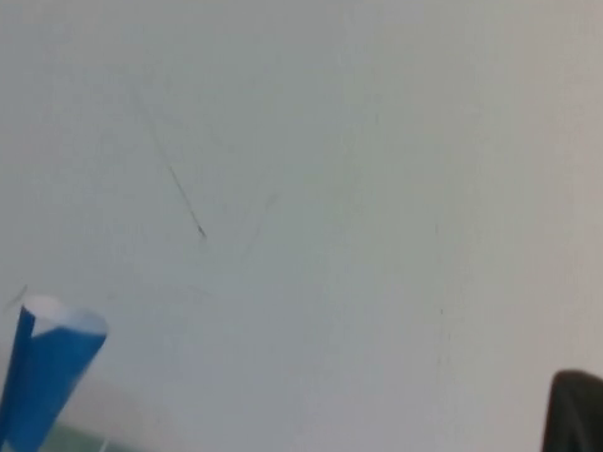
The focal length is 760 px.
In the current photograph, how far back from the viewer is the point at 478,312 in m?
0.491

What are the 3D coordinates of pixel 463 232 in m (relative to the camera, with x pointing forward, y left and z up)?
(0.477, -0.102, -0.004)

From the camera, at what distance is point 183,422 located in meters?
0.512

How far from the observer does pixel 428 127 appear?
1.513ft

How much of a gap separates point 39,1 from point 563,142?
0.325 meters

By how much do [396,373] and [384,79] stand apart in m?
0.192

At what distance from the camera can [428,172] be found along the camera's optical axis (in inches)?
18.41

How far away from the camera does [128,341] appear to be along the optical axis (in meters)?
0.498

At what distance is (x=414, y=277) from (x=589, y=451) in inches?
15.64

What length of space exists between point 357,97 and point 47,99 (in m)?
0.191

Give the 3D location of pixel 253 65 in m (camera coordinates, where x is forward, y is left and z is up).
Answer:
(0.453, 0.029, 0.097)

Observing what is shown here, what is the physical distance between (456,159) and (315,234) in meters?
0.099

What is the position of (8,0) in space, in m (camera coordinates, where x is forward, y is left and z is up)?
(0.449, 0.174, 0.134)

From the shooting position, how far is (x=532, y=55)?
45.2cm

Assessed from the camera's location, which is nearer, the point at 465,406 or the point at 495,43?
the point at 495,43

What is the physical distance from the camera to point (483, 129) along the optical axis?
1.516ft

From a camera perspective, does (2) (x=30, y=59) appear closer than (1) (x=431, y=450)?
Yes

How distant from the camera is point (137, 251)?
485mm

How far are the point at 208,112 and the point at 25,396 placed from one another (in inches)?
7.87

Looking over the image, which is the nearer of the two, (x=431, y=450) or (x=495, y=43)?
(x=495, y=43)

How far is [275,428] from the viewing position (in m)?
0.513
